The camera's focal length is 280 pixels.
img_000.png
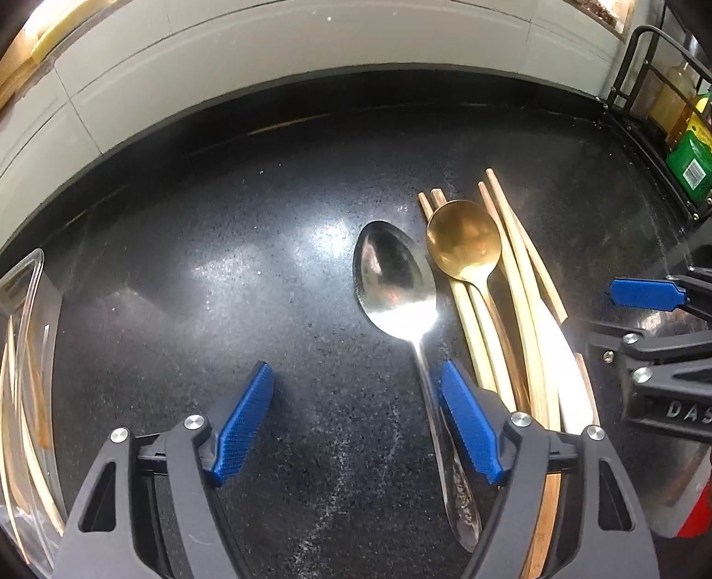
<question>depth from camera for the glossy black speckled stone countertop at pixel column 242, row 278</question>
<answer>around 5.6 inches</answer>
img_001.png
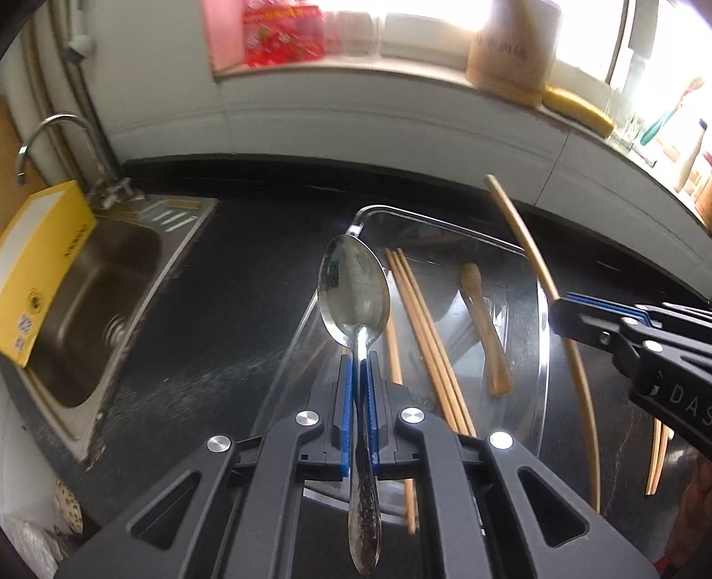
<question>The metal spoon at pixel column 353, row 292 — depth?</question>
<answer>around 5.2 inches</answer>
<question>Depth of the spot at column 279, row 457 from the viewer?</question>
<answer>around 2.4 inches</answer>
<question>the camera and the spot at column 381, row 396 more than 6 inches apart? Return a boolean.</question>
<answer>false</answer>
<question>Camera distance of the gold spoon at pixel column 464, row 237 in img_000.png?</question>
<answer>around 5.0 inches</answer>
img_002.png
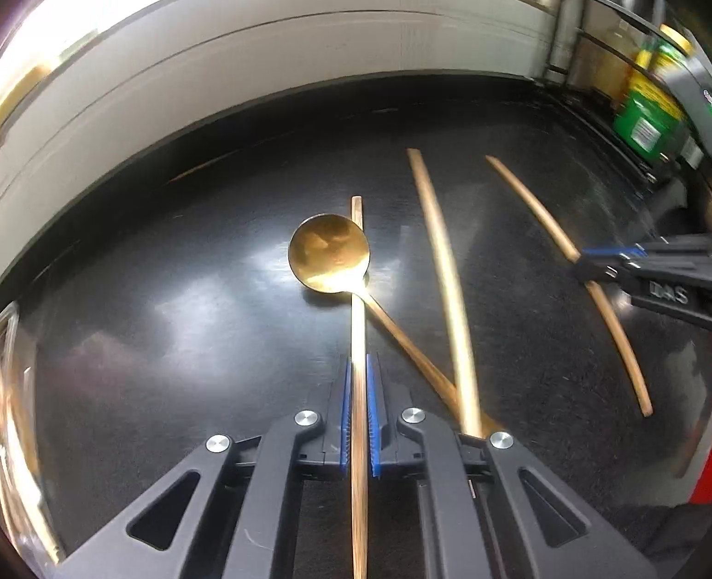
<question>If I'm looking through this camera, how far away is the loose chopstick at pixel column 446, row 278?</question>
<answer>around 5.9 inches</answer>
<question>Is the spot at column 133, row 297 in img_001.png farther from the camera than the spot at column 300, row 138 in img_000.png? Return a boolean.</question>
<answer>true</answer>
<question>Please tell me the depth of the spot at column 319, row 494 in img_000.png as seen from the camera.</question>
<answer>around 3.8 inches</answer>
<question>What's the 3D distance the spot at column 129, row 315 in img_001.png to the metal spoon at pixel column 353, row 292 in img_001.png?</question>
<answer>around 11.5 inches</answer>
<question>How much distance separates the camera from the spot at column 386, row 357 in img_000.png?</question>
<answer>around 4.9 inches</answer>
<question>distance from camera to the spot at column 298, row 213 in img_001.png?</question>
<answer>around 13.7 inches</answer>
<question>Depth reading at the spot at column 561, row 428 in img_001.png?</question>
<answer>around 7.9 inches</answer>
